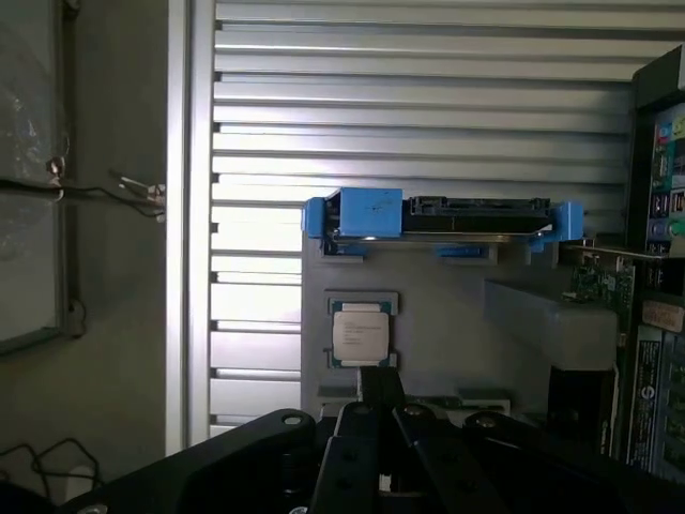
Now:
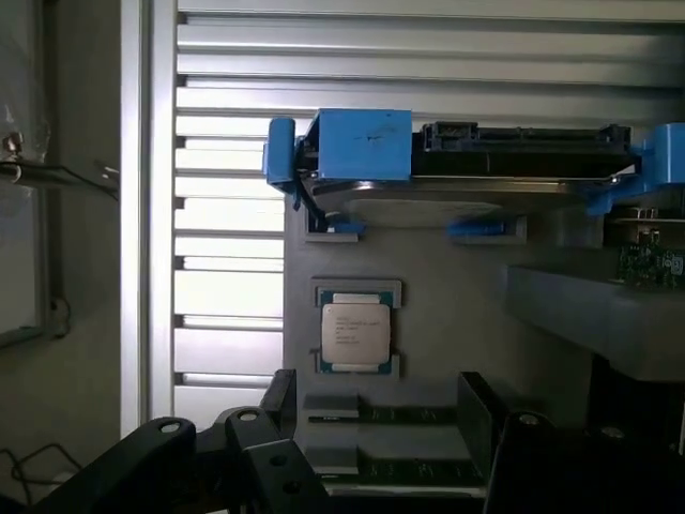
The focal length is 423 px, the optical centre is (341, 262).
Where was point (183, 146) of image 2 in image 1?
[218, 181]
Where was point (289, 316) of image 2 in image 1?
[306, 322]
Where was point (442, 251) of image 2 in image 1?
[431, 268]
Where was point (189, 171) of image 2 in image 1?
[223, 202]
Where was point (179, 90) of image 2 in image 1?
[215, 135]
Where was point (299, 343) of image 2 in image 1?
[314, 343]
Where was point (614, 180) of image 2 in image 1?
[539, 234]
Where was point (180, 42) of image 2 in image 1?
[216, 96]
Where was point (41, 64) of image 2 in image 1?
[60, 80]
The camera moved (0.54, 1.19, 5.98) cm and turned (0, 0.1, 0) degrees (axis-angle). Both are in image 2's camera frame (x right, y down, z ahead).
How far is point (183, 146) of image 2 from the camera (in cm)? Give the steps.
Same point in image 1: (218, 181)
Lens distortion: small
Corrected for the turn = (218, 181) rotated by (0, -0.1, 0) degrees = (217, 181)
Shift in y = 181 − 146 = 35 px
Pixels from centre = 181 − 262 = -81 px
Depth = (focal length × move down − pixels from centre × move ahead) / shift = (423 × 1.19 − (-81) × 5.98) / 35 = (503.37 − (-484.38)) / 35 = 987.75 / 35 = 28.2 cm
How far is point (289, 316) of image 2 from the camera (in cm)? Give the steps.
Same point in image 1: (306, 322)
Lens distortion: small
Corrected for the turn = (306, 322) rotated by (0, -0.1, 0) degrees = (305, 322)
Shift in x = 305 − 289 = 16 px
Pixels from centre = 305 − 341 = -36 px
Depth = (focal length × move right − pixels from centre × move ahead) / shift = (423 × 0.54 − (-36) × 5.98) / 16 = (228.42 − (-215.28)) / 16 = 443.7 / 16 = 27.7 cm
